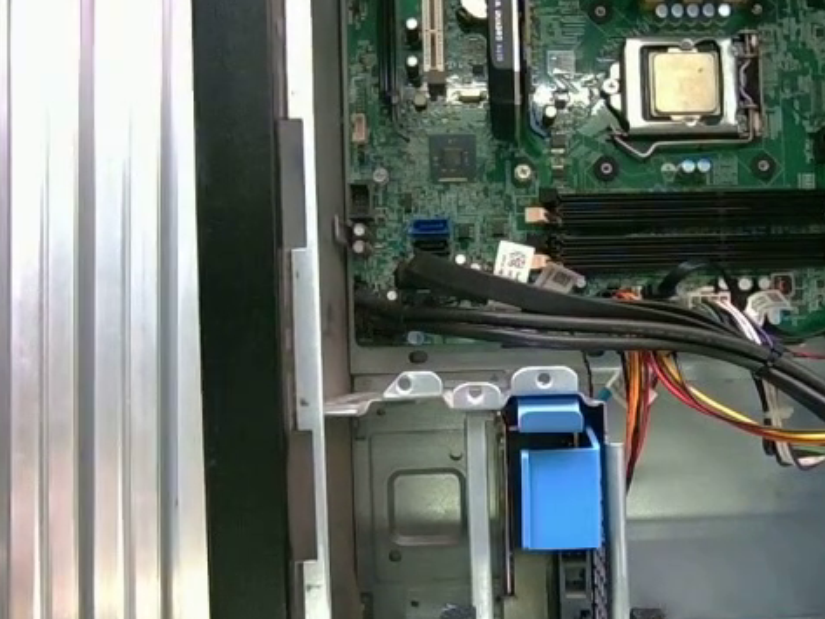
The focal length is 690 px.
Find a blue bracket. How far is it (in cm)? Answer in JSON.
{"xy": [562, 478], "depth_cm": 17.9}
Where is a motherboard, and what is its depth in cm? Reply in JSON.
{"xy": [593, 115], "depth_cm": 32.2}
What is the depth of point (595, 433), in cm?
19.1
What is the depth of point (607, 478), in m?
0.190
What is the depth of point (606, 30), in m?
0.323
